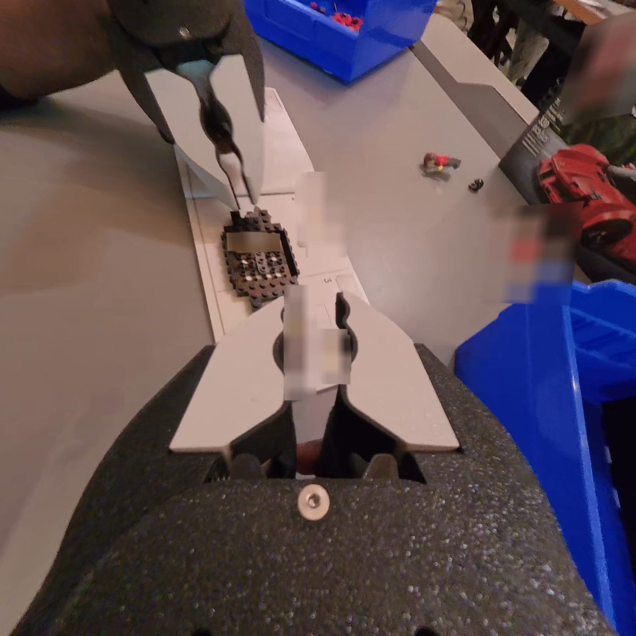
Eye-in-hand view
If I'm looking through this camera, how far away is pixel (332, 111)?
34.7 cm
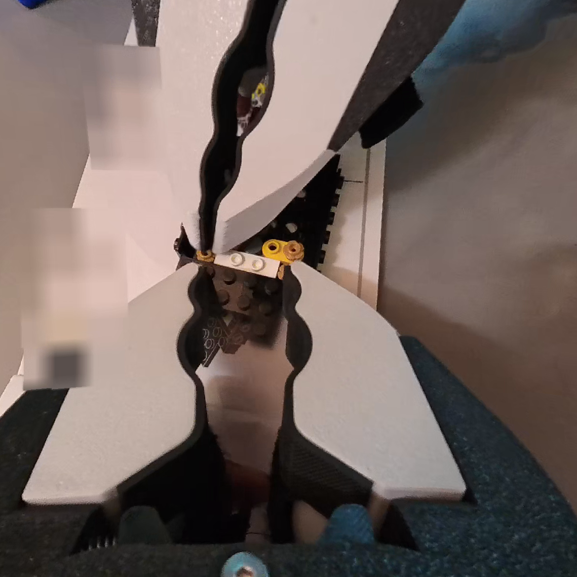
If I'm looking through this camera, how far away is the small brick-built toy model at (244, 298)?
14.5 cm
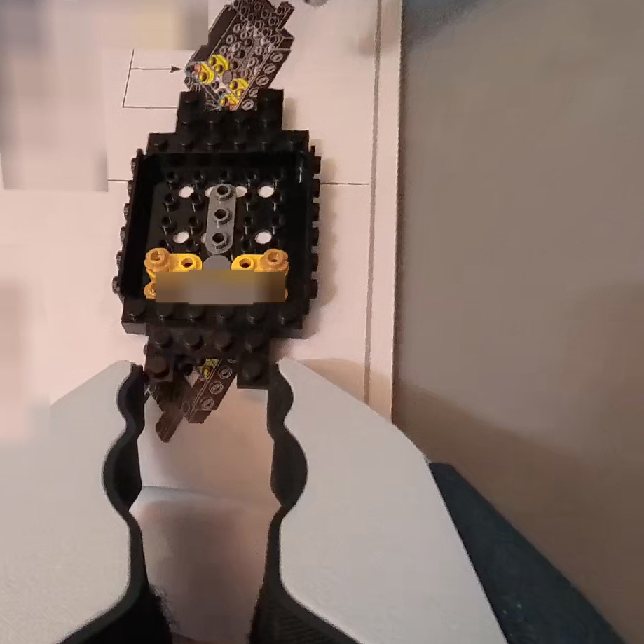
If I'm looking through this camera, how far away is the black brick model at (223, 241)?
16.4 cm
